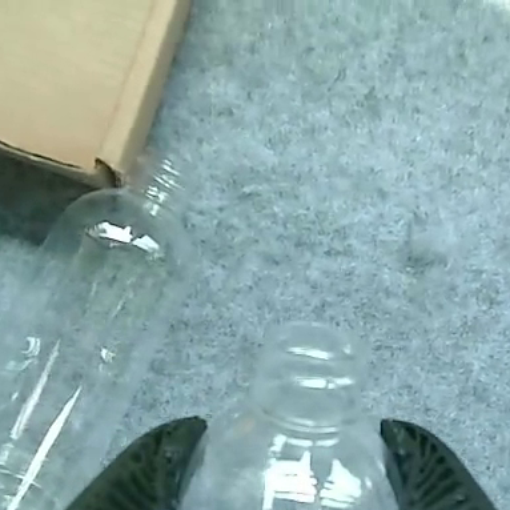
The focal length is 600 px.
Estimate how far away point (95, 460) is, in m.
0.193
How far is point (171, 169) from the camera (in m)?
0.195
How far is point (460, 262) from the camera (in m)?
0.215
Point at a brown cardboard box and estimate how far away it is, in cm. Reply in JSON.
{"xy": [52, 83], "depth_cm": 18.7}
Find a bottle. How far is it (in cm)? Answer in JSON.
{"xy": [25, 438], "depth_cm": 18.9}
